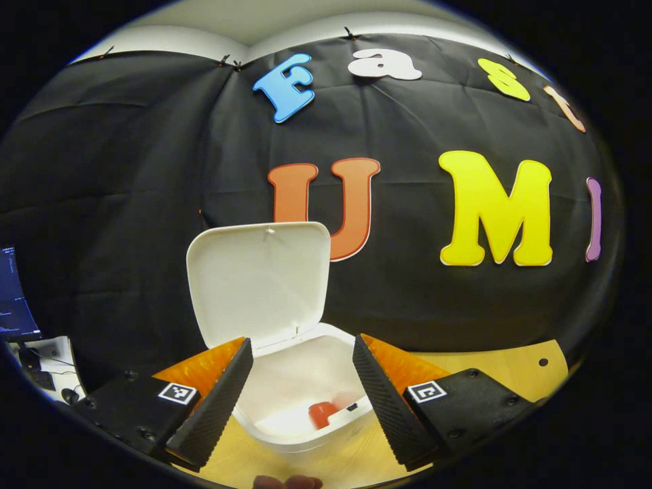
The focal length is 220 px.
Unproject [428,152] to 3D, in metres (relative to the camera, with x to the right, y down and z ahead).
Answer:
(0.241, -0.242, 0.424)

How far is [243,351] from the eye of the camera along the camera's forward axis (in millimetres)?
116

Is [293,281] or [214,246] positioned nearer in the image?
[214,246]

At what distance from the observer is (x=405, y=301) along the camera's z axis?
0.477 m

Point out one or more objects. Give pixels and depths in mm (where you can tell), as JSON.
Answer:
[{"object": "upright lid", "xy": [259, 282], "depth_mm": 235}, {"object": "bin", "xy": [309, 435]}]

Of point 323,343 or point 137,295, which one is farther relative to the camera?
point 137,295

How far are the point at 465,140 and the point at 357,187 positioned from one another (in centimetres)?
31.3

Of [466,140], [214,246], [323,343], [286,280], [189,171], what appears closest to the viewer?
[214,246]

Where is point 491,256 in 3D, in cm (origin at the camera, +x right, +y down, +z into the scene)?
(37.6, 2.7, 38.7)

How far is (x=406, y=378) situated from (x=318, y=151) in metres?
0.574

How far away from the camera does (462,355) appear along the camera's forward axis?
47.2cm

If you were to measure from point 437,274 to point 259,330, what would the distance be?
15.41 inches

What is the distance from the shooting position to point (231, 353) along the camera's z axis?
111 millimetres

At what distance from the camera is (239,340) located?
0.432ft

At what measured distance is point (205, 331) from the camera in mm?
197

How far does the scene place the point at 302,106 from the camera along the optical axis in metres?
0.535

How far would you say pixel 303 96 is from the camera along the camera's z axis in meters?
0.527

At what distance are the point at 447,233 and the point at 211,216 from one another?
67.8 centimetres
